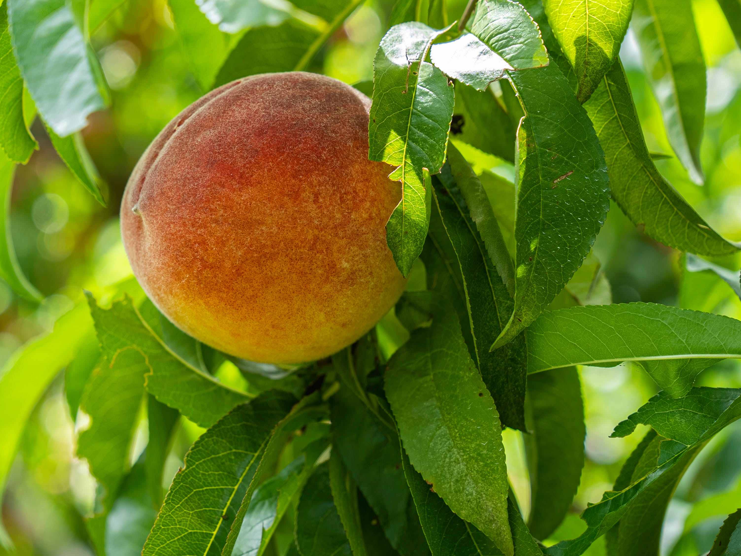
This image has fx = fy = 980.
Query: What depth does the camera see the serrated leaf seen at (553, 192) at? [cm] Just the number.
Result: 22.1
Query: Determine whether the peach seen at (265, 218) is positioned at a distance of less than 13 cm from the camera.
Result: No.
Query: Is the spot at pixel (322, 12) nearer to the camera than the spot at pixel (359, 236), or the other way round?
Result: spot at pixel (359, 236)
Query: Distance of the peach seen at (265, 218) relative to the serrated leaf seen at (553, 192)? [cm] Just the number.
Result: 7.0
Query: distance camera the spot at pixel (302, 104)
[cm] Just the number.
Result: 25.6
